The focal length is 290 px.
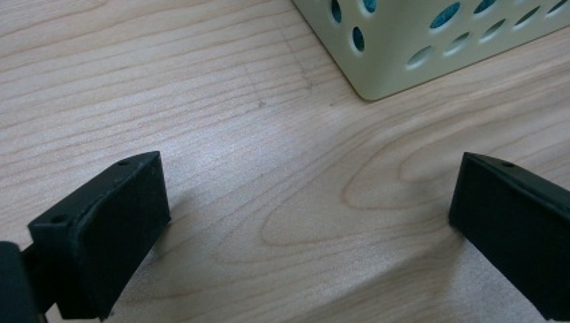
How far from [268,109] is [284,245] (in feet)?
0.189

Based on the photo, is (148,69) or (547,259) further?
(148,69)

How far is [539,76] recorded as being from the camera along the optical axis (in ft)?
0.452

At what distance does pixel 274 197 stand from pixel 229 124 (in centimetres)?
3.7

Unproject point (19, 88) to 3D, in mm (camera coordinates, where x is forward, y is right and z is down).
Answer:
(126, -115, -32)

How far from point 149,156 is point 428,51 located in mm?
108

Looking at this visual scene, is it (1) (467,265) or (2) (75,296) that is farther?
(1) (467,265)

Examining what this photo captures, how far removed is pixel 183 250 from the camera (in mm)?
104

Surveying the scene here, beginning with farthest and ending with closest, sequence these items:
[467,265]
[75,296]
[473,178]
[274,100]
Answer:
[274,100]
[467,265]
[473,178]
[75,296]

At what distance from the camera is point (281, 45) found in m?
0.141

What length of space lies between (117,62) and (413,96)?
13.6 centimetres

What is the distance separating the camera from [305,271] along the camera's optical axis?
10.3 cm

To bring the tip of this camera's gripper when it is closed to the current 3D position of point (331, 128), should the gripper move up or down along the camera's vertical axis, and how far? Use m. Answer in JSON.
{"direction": "up", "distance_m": 0.022}

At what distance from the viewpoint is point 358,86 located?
127 millimetres

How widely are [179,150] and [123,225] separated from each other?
55 mm

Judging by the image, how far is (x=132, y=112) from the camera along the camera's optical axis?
4.89 inches

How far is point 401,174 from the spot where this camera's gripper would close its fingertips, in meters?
0.038

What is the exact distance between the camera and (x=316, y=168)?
118 mm

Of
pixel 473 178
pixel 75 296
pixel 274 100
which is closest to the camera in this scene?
pixel 75 296

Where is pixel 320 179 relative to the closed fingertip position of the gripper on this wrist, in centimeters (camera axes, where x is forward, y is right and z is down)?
(0.2, 0.4, 0.0)

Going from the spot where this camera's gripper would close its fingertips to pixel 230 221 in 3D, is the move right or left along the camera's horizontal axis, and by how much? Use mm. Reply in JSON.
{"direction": "left", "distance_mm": 30}

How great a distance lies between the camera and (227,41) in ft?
0.462

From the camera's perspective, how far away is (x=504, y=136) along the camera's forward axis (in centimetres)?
12.5

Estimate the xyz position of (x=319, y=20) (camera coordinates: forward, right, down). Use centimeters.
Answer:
(13.4, 1.6, -6.5)

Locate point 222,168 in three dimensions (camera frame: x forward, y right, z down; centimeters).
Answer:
(11.6, -2.5, 0.3)

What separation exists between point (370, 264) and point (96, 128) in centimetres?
12.1

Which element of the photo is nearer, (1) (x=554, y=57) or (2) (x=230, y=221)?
(2) (x=230, y=221)
